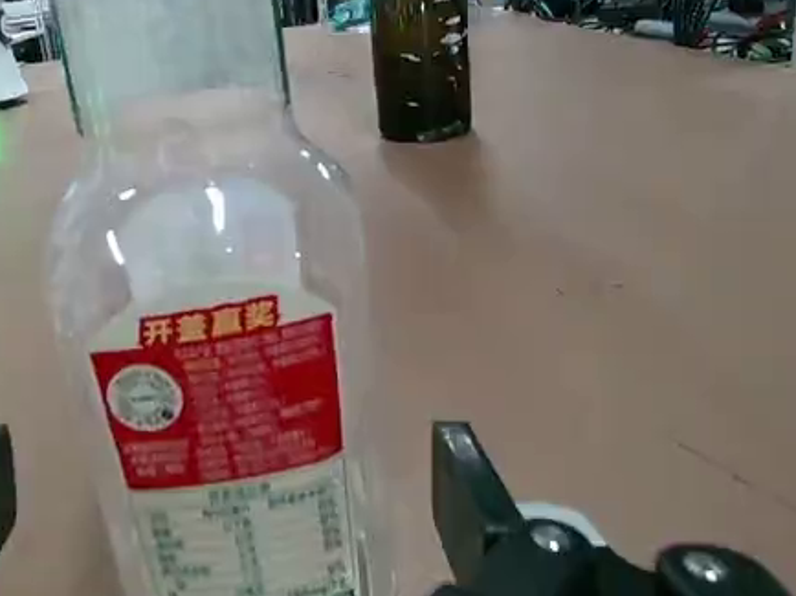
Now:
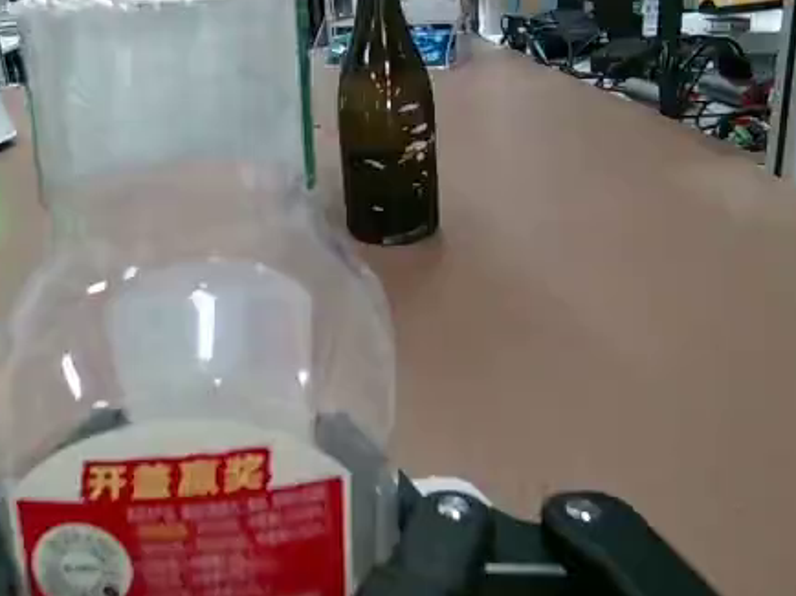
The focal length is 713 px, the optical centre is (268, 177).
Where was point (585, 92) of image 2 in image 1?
[595, 35]
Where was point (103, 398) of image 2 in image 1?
moved
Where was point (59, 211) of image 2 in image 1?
moved
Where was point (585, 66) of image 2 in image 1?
[593, 19]
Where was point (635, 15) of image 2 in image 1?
out of view
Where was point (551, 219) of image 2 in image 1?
[582, 118]
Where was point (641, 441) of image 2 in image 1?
[709, 255]
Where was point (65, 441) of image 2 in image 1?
moved
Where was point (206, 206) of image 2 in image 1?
moved
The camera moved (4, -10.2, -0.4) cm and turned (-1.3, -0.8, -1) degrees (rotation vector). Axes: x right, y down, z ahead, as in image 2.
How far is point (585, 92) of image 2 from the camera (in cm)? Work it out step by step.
In image 1: (595, 35)
Lens distortion: small
With the camera's turn undone = (595, 35) rotated by (1.3, 0.8, 1) degrees = (611, 23)
Parallax in y = 23 - 92 = -69 px
Pixels from centre = 23 - 177 = -154 px
Depth = (focal length * move down - pixels from centre * move ahead) / parallax = (713 * (-10.2) - (-154) * (-0.4)) / (-69) = (-7272.6 - 61.6) / (-69) = -7334.2 / (-69) = 106.3 cm
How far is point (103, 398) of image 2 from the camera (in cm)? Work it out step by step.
In image 1: it moved, so can't triangulate
Depth by eye ≈ 10.1 cm
